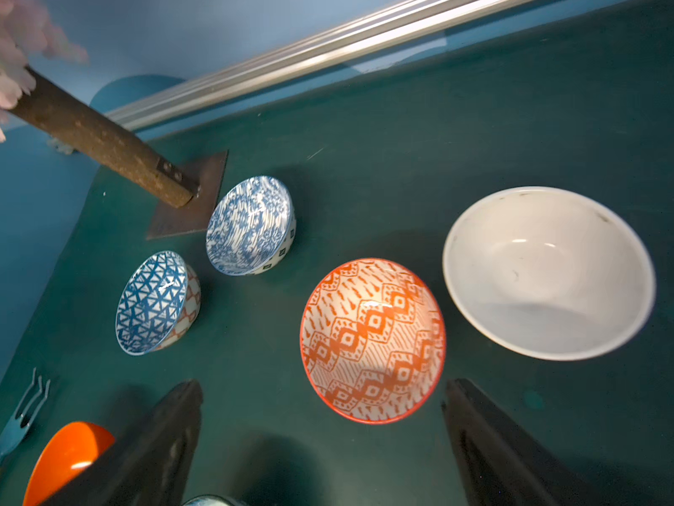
The depth of point (492, 85) is 34.8 cm.
Of point (353, 470) and point (199, 203), the one with the larger depth is point (199, 203).
Point (568, 362) lies at roughly 23.4 cm from the camera.
Between point (589, 361) and point (180, 343), the one lying at greater depth is point (180, 343).
In this image, the depth of point (300, 259) is roughly 35.3 cm.
Measured point to point, point (589, 361) and point (180, 343) are 42.4 cm apart.
Taking depth into account, point (300, 259) and point (199, 203) are 22.8 cm apart.
